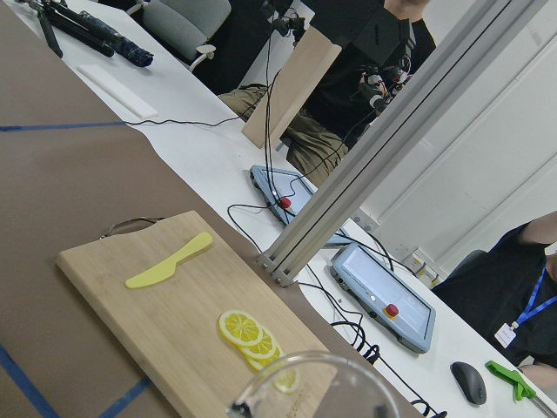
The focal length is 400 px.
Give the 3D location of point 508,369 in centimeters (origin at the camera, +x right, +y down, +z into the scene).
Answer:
(65.2, 46.1, 114.1)

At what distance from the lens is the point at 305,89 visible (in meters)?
1.247

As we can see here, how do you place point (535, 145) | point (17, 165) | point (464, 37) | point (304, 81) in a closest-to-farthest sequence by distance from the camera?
point (464, 37)
point (17, 165)
point (304, 81)
point (535, 145)

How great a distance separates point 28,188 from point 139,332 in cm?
24.6

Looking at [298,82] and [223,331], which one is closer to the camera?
[223,331]

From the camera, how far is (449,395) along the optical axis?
0.902m

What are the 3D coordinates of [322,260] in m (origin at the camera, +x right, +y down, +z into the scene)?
(0.108, 0.134, 1.016)

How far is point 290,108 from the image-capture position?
4.176 feet

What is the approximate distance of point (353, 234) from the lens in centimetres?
120.9

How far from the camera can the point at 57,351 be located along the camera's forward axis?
0.385 meters

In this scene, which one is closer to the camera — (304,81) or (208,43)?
(304,81)

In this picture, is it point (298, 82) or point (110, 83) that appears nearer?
point (110, 83)

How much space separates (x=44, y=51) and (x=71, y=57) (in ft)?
0.949

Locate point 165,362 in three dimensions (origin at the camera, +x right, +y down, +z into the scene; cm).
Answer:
(-11.9, 16.3, 42.2)

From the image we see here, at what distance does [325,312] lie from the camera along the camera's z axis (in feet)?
2.847

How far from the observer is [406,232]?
250.0 centimetres

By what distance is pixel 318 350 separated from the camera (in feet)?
1.885

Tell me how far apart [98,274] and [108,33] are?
961 millimetres

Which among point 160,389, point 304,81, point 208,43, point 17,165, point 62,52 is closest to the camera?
point 160,389

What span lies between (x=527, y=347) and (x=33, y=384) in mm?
1616

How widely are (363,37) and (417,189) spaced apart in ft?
4.817

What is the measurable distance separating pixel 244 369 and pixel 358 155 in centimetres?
31.3

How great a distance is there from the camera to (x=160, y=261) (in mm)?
520
